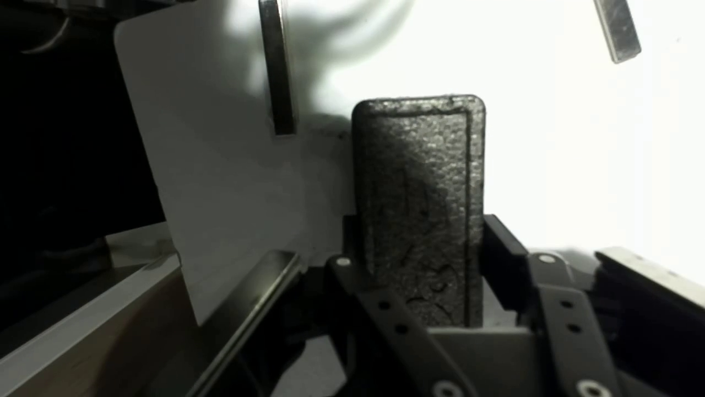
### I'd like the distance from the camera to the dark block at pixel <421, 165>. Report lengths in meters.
0.147 m

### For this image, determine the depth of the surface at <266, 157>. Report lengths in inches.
7.3 in

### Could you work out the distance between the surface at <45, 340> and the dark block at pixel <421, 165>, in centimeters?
82.6 cm

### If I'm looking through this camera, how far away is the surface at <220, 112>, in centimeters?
18.6 cm

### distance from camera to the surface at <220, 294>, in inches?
7.8 in

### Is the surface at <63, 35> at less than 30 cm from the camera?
yes

